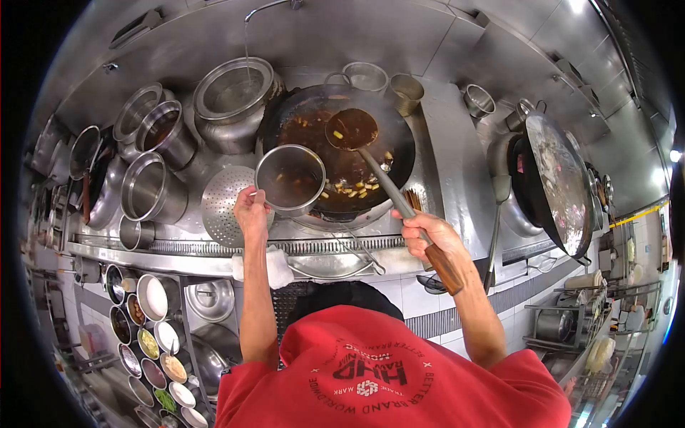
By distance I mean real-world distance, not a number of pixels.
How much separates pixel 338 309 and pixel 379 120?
557mm

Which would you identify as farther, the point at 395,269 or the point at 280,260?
the point at 395,269

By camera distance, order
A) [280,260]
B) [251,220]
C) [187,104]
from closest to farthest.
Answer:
[251,220], [280,260], [187,104]

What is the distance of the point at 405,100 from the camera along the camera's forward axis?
2.737 feet

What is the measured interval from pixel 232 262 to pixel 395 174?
0.57 metres

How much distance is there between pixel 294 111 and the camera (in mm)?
655

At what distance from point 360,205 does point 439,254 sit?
0.34 meters

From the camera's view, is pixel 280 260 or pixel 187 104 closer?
pixel 280 260

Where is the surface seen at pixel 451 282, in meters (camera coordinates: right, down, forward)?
(0.140, 0.103, 0.278)

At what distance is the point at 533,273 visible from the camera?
61.93 inches

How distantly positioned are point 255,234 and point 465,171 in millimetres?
794

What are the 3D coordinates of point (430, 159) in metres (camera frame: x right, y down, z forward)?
(0.317, -0.208, 0.848)

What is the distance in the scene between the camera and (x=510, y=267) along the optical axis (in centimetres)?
73.8

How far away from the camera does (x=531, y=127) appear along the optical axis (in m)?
0.66

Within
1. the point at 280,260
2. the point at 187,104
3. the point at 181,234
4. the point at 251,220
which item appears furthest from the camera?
the point at 187,104

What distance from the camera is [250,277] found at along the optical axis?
14.18 inches

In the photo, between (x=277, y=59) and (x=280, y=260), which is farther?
(x=277, y=59)

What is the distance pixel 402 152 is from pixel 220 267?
0.67 meters

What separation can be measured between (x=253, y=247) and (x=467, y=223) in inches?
28.22

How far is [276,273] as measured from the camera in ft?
1.79

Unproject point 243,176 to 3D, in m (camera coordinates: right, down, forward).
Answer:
(-0.358, -0.110, 0.647)

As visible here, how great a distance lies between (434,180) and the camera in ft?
2.72

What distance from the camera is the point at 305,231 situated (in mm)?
727
